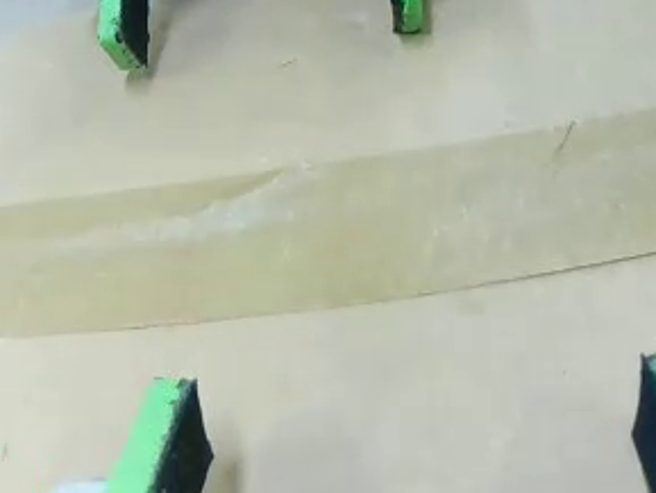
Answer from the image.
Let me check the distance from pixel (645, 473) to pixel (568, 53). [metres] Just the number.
0.137
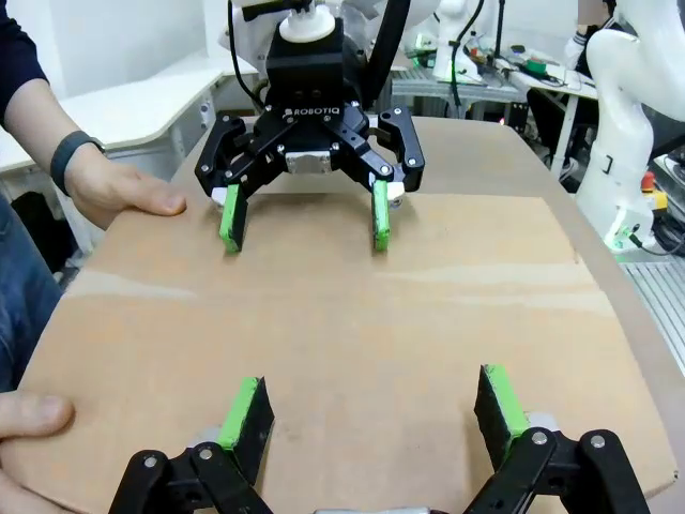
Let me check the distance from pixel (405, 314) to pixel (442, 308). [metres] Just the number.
0.021
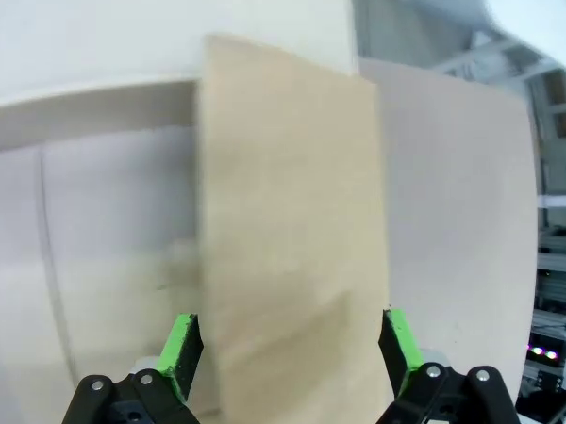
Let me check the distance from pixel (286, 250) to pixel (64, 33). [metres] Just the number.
0.247
